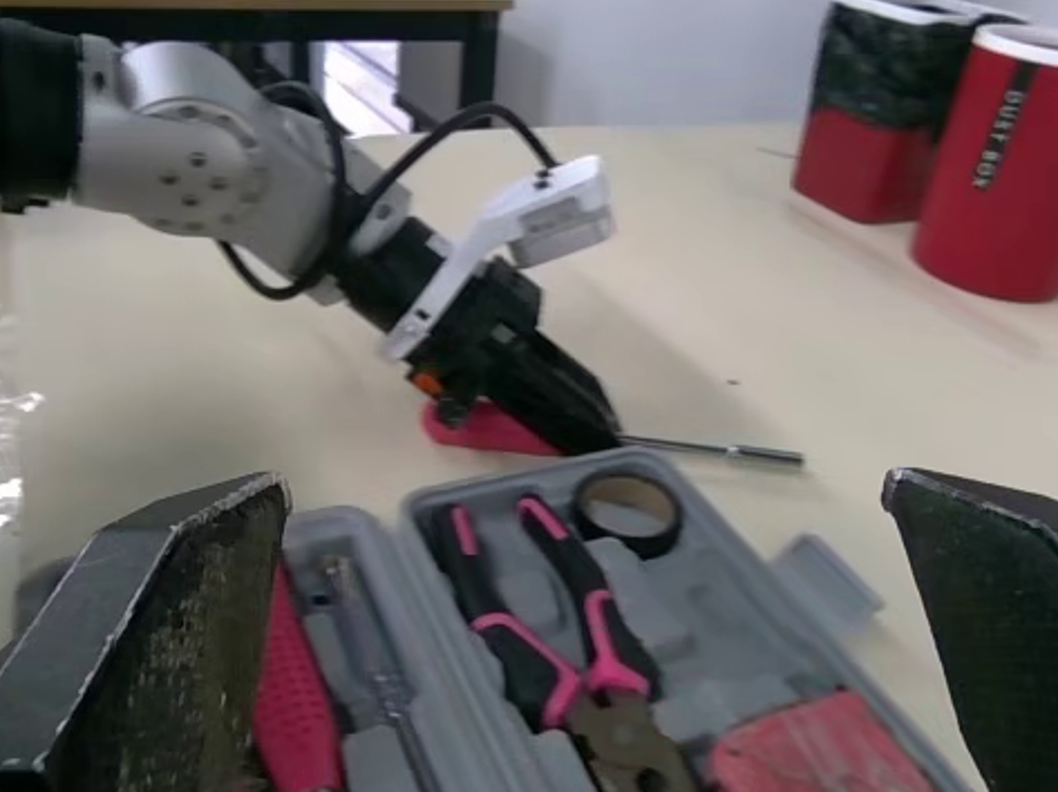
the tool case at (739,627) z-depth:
299 mm
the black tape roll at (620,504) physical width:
43 mm
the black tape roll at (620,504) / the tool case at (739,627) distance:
71 mm
